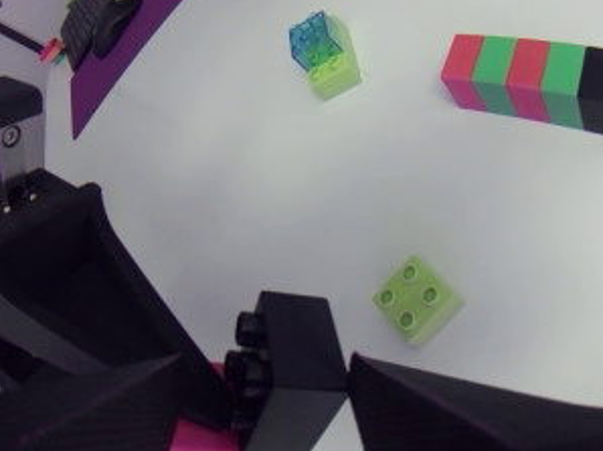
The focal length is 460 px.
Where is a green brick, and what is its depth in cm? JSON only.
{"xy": [419, 302], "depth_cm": 20.6}
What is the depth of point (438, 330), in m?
0.213
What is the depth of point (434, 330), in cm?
21.0
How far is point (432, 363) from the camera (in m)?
0.213
